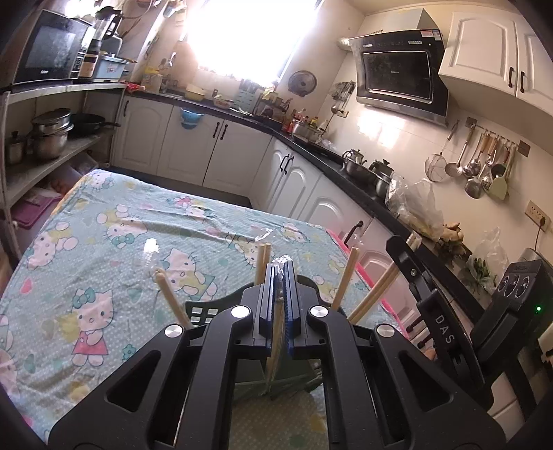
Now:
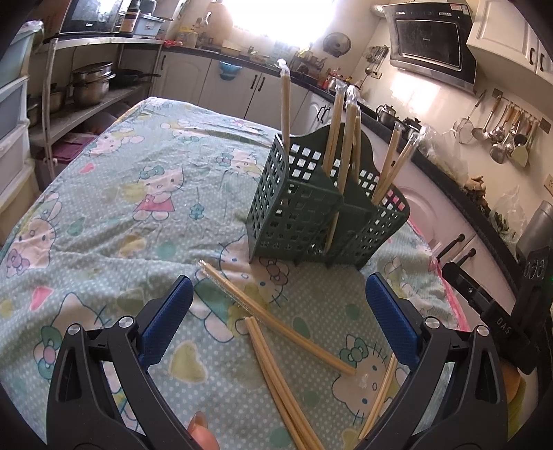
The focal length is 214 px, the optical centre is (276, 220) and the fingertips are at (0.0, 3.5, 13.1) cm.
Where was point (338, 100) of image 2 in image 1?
[264, 249]
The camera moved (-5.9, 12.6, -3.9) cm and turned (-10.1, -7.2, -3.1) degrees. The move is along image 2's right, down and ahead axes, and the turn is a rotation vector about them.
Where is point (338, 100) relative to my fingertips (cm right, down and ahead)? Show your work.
Same point in image 1: (264, 249)
Lens distortion: too large to triangulate
Depth ≈ 19.6 cm
Right of the camera ≈ 6.7 cm
Down from the camera ≈ -12.9 cm
From the fingertips = (right, down, depth) − fingertips = (6.7, -12.9, 19.6) − (0.0, 3.5, 13.1) = (6.7, -16.4, 6.5) cm
If I closed now, would that point be between the fingertips? no
